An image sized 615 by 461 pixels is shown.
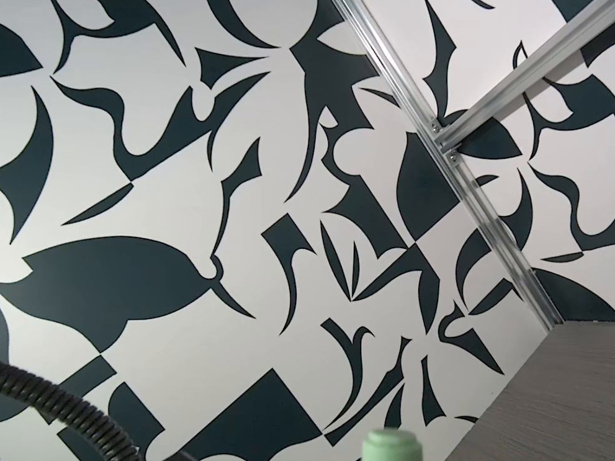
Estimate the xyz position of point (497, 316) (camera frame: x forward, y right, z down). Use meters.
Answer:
(0.763, 0.377, 0.161)

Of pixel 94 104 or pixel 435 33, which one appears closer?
pixel 435 33

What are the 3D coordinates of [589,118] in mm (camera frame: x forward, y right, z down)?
(503, 376, -141)

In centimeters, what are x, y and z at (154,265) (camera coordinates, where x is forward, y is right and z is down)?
(68.6, -22.0, 5.2)

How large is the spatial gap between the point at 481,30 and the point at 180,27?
47.6cm

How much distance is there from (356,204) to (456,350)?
32.0 centimetres

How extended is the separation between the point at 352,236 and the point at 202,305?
26.4cm

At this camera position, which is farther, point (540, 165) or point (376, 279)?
point (376, 279)

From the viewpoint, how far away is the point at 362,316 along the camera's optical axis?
2.373 ft

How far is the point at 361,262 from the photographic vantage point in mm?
739

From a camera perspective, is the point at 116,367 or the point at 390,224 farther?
the point at 390,224

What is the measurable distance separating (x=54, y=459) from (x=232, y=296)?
0.300m

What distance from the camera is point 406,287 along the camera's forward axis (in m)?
0.744

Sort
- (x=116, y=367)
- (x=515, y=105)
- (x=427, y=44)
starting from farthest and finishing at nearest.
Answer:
(x=427, y=44)
(x=116, y=367)
(x=515, y=105)

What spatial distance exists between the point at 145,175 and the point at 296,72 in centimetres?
29.7

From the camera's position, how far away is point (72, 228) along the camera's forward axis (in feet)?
2.224

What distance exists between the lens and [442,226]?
0.777m

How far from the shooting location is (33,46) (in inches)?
28.04

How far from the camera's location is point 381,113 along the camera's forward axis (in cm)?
79.3

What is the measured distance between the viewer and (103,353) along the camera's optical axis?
0.655 meters

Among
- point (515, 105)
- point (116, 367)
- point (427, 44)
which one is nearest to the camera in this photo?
point (515, 105)

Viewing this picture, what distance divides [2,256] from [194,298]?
9.55 inches

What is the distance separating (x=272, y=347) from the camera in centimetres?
69.1
